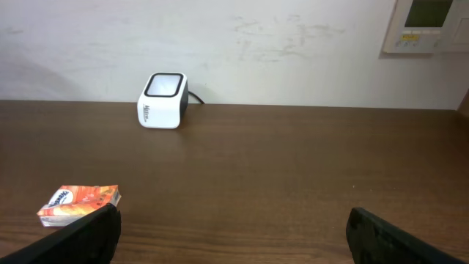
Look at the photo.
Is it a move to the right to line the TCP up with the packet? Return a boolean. False
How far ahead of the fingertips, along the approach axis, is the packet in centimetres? 15.5 cm.
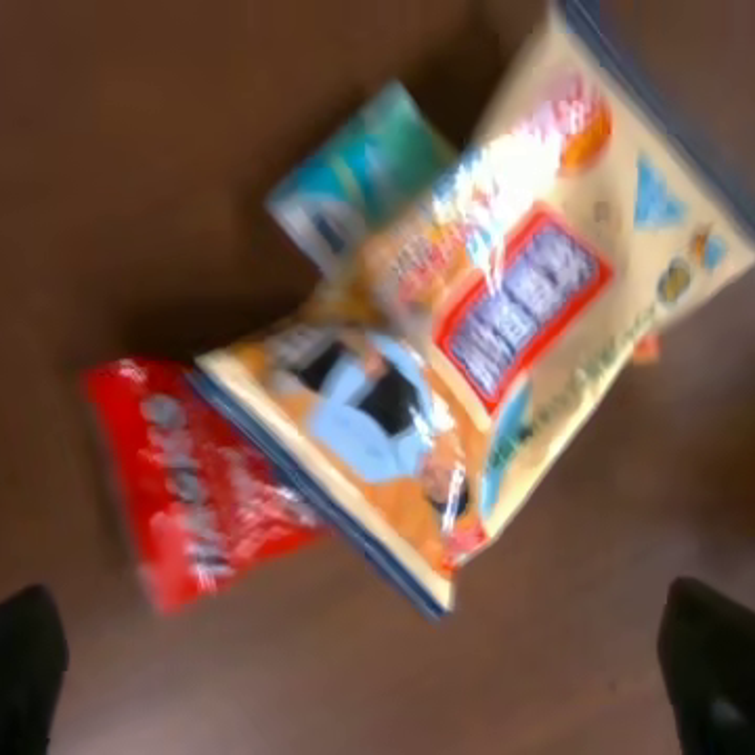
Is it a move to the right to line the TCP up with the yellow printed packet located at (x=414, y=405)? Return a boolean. True
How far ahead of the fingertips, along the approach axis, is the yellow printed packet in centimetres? 15.2 cm.
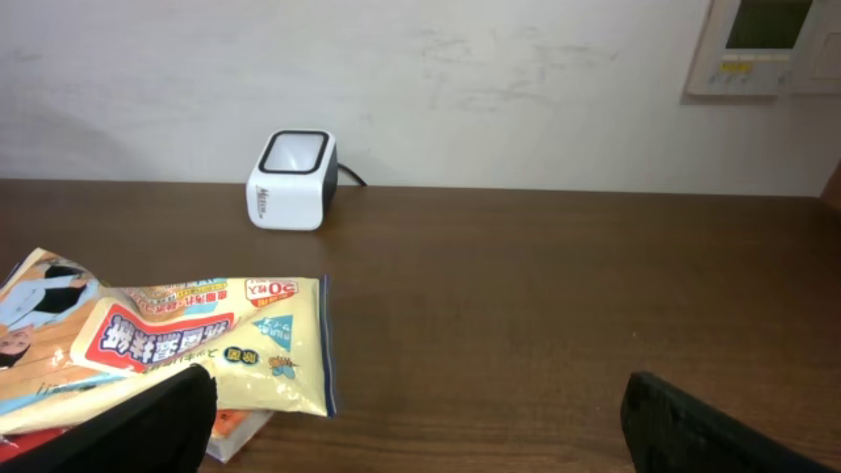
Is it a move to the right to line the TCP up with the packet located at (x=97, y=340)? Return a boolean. False
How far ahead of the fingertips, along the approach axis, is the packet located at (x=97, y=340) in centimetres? 12.9 cm.
